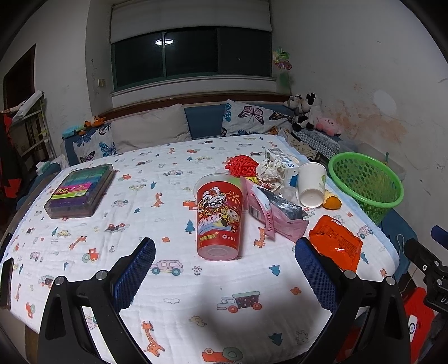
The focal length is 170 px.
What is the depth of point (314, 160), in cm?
114.9
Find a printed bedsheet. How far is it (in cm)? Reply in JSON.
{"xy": [184, 298], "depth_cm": 19.1}
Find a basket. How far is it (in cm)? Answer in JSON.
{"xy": [361, 176], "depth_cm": 48.0}
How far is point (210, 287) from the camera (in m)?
0.206
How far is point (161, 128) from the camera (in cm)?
112.6
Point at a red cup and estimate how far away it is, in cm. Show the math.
Location: (218, 192)
Edge pixels: (218, 173), (218, 260)
Size in the image = 260 - 173 = 87 px
Real size ≈ 13.3 cm
Distance = focal length · real size / size in the image = 170 · 13.3 / 87 = 26.0 cm
